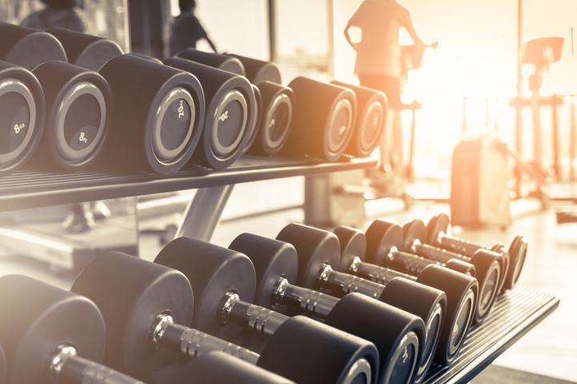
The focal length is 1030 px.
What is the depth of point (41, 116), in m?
1.02
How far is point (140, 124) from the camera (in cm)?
110.3
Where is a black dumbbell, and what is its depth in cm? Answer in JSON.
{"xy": [284, 346], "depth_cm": 108.6}
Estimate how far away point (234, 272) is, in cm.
125.5
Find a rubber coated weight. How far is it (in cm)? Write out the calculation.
Location: (347, 319)
Edge pixels: (241, 235), (413, 375)
Size in the image = √((413 - 241)² + (375 - 235)²) = 222 px
Actual size ≈ 25.4 cm
Distance = focal length × actual size / size in the image = 1030 × 25.4 / 222 = 117.8 cm
